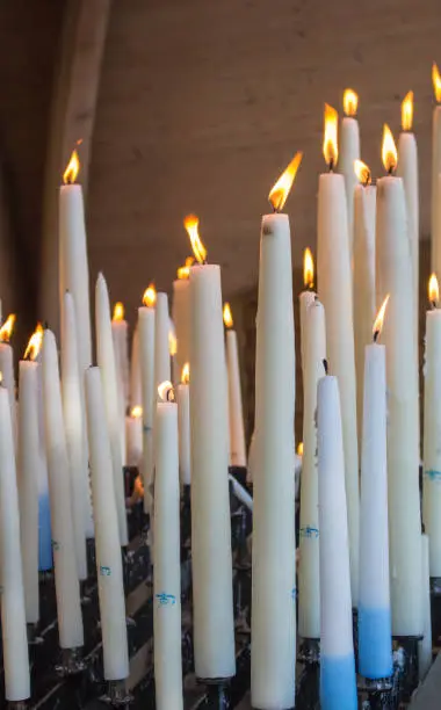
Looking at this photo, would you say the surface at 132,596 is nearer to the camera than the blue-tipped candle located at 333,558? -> no
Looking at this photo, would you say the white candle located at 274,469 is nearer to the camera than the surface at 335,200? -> yes
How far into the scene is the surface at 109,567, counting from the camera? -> 134 centimeters
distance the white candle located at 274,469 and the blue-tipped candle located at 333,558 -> 7 centimeters
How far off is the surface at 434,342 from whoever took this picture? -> 142 centimeters
